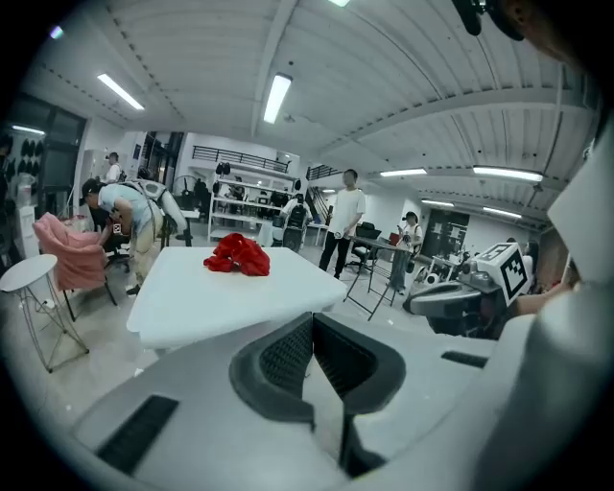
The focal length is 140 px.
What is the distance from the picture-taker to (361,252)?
3.079 metres

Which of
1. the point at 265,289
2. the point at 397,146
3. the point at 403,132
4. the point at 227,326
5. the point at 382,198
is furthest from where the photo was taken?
the point at 382,198

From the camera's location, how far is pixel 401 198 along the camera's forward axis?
4.735 metres

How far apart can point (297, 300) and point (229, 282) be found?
26.5 cm

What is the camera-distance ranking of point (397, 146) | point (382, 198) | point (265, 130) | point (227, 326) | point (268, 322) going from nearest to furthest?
point (227, 326) → point (268, 322) → point (397, 146) → point (265, 130) → point (382, 198)

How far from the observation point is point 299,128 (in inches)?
110.23

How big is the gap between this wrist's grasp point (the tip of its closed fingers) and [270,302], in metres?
0.390

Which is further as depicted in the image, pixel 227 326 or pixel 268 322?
pixel 268 322

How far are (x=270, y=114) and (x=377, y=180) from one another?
4.323 meters

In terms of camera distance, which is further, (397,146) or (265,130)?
(265,130)

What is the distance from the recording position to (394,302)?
2.070m

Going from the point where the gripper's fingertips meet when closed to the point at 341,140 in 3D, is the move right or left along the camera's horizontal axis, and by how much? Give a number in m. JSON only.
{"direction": "right", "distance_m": 0.729}

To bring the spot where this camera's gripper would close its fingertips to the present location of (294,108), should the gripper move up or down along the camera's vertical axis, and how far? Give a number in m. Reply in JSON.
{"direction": "up", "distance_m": 2.436}

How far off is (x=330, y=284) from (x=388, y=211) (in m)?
5.616

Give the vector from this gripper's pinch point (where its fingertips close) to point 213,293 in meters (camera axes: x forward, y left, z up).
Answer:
(0.295, 0.321, -0.116)

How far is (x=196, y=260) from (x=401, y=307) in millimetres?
2590

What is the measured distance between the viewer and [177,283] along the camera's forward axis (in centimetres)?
38.6

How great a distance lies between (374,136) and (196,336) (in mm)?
3536

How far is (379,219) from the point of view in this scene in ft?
18.174

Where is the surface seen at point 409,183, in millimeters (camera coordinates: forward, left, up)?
(4326, -3518, 2072)

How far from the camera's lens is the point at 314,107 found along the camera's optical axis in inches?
76.12

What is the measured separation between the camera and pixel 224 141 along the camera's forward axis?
6.782 meters

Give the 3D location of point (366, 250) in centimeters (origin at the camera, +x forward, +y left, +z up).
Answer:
(287.8, -116.6, -18.1)

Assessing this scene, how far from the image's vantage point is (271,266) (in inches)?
28.54

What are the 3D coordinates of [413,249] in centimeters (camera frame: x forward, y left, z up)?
(241.8, -199.5, -14.9)

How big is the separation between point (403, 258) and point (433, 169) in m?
2.506
